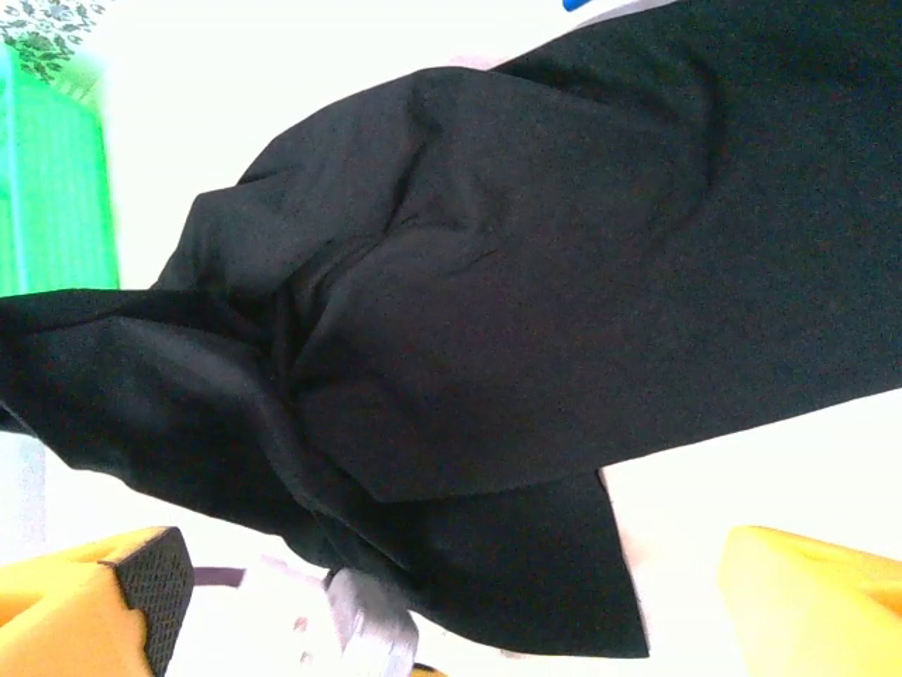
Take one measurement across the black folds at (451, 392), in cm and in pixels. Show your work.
Real size ≈ 30.6 cm
Endpoints: (451, 68), (451, 629)
Size in the image = 629 - 68 = 561 px
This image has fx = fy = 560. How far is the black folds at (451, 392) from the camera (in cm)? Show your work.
Depth = focal length * real size / size in the image = 560 * 30.6 / 561 = 30.5 cm
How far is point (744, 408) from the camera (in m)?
0.231
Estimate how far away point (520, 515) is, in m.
0.292
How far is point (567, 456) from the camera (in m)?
0.279
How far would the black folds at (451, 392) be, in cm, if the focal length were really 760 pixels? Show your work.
Depth = focal length * real size / size in the image = 760 * 30.6 / 561 = 41.5 cm
